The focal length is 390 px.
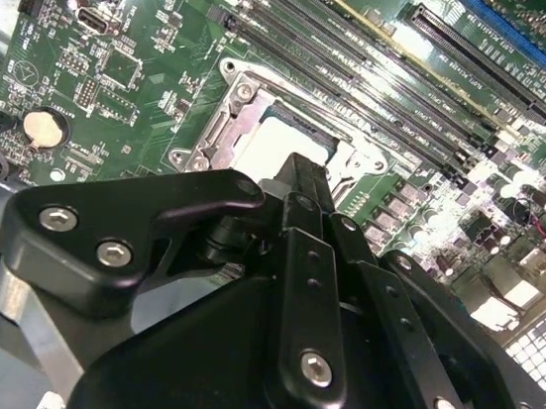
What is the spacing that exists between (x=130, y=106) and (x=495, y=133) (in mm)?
187

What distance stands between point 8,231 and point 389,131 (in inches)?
7.09

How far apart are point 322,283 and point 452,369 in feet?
0.139

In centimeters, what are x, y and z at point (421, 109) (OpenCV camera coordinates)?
(7.6, -4.9, 20.0)

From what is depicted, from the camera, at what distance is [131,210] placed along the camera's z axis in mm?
82

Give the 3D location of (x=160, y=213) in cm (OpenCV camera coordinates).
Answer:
(-2.5, 0.2, 8.6)

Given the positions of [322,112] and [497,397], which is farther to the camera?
[322,112]

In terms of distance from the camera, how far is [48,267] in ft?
0.216

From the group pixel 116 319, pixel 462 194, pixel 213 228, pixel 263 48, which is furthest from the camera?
pixel 462 194

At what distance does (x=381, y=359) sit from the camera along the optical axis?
0.258ft

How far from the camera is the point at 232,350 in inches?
2.67

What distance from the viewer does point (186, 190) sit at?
0.320 feet

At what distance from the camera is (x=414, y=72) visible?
0.192 meters

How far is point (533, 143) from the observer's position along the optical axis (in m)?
0.209

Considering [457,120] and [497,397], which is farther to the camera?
[457,120]

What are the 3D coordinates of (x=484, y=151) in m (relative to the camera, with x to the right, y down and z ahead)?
(0.107, -0.027, 0.196)

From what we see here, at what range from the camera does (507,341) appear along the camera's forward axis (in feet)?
0.739

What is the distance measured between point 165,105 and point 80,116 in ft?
0.153

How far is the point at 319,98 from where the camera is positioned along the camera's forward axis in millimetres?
198

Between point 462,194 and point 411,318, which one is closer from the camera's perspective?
point 411,318

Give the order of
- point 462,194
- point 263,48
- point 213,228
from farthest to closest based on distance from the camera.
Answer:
1. point 462,194
2. point 263,48
3. point 213,228

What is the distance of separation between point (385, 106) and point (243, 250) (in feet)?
0.415

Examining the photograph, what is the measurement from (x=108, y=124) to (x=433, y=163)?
0.577 ft
